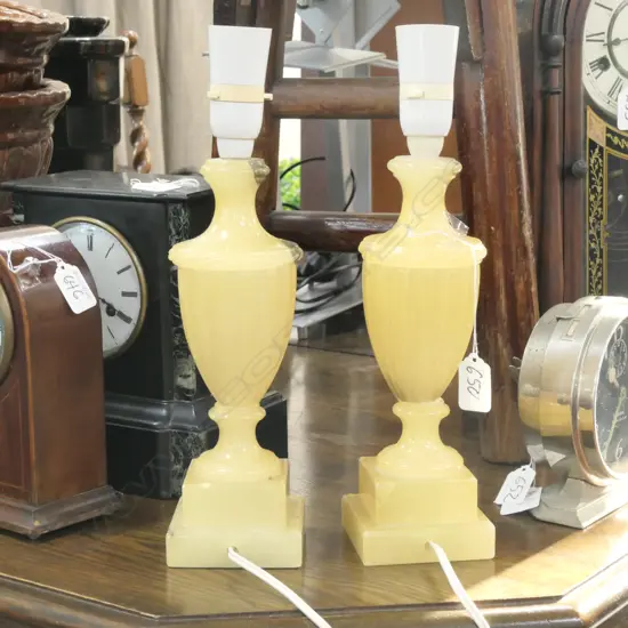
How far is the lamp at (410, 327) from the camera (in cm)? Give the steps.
Endpoints: (399, 27), (420, 562)
True size ≈ 39.6 cm
Size in pixels = sqrt((420 - 399)^2 + (562 - 27)^2) = 535 px
Focal length ≈ 1840 px
Depth = focal length * true size / size in pixels = 1840 * 39.6 / 535 = 136.2 cm
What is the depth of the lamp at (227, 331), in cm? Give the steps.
Endpoints: (231, 27), (231, 567)
True size ≈ 39.7 cm
Size in pixels = 567 - 27 = 540 px
Depth = focal length * true size / size in pixels = 1840 * 39.7 / 540 = 135.3 cm
